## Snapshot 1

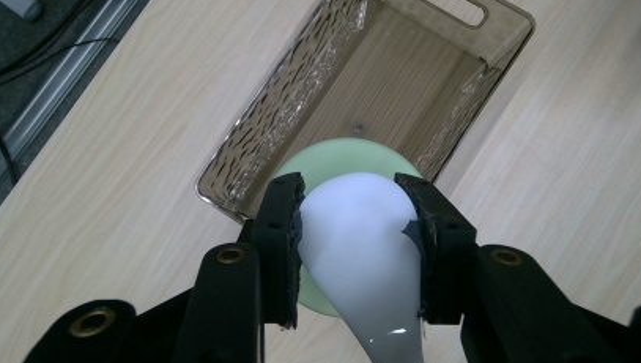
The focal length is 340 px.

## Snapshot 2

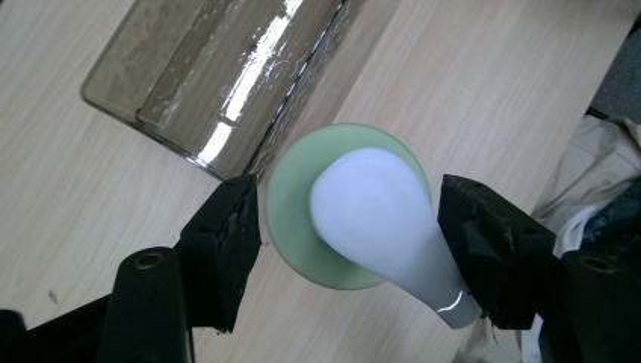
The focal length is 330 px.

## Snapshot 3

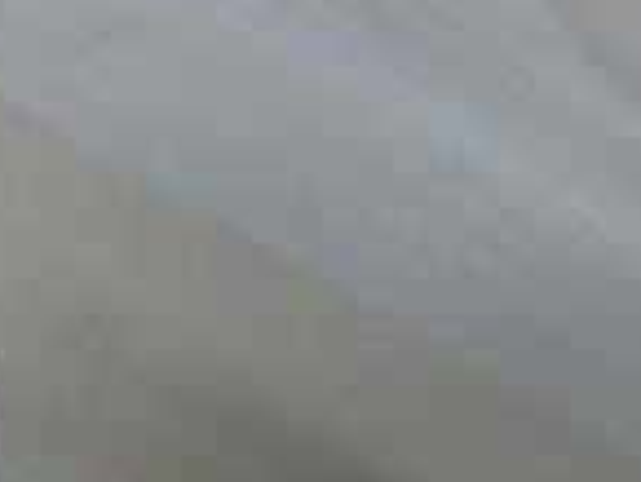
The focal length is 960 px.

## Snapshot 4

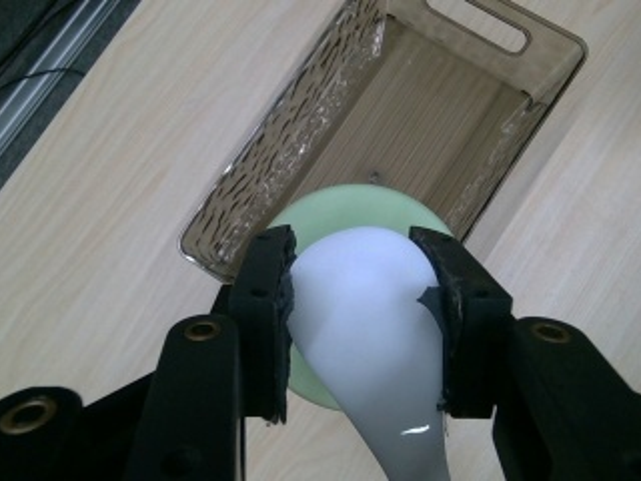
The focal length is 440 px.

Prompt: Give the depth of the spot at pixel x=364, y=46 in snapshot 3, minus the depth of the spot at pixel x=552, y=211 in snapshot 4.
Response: -19.1 cm

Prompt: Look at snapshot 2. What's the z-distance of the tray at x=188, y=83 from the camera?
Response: ~34.4 cm

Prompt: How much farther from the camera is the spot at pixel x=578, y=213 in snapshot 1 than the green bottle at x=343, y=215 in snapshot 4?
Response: 15.9 cm

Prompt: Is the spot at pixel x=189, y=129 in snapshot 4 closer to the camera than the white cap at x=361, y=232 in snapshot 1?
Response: no

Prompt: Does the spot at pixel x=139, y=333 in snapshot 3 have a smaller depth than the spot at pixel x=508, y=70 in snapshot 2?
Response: yes

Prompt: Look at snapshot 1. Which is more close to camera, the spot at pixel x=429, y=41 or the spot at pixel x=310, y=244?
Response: the spot at pixel x=310, y=244

